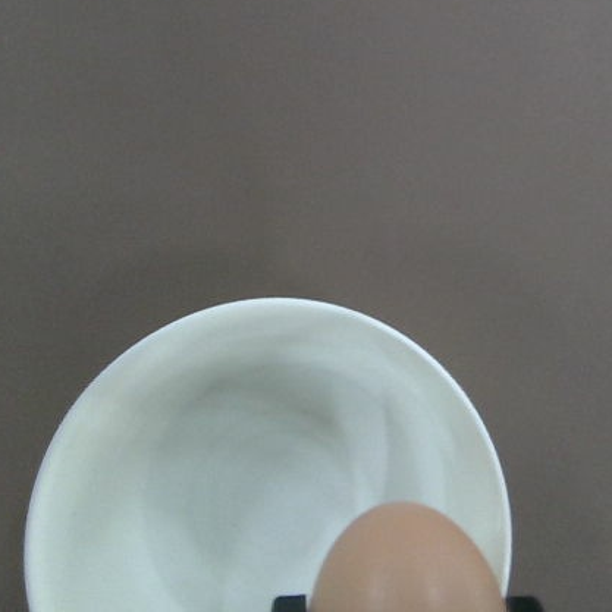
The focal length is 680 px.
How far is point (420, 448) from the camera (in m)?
0.196
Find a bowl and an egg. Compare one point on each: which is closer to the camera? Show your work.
Bowl: pixel (182, 465), depth ~ 20.3 cm
Egg: pixel (404, 561), depth ~ 15.9 cm
Compare the depths: 15.9 < 20.3
Answer: egg
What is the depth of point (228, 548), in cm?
20.1
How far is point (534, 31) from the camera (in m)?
0.237
